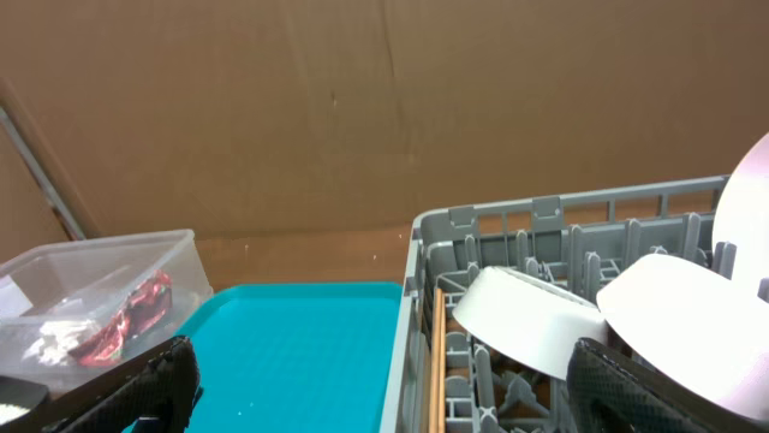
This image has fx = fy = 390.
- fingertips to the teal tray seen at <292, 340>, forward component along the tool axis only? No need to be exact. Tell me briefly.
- 28 cm along the approach axis.
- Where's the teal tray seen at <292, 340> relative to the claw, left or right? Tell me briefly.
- The answer is left.
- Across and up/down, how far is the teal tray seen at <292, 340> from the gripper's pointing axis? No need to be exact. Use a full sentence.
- Move the gripper 11 cm to the left and 25 cm down.
